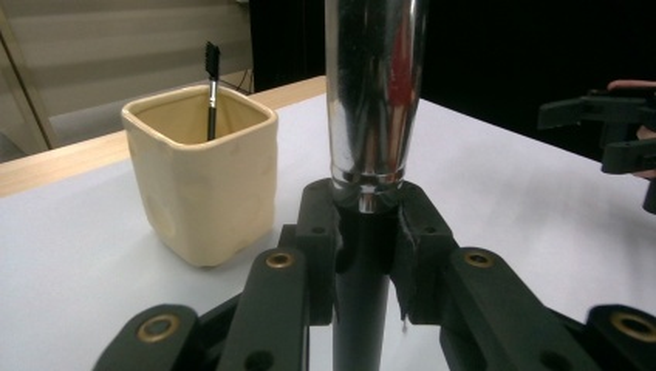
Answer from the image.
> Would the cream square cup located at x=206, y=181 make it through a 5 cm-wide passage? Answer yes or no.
no
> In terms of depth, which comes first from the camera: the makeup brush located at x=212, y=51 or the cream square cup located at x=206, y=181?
cream square cup
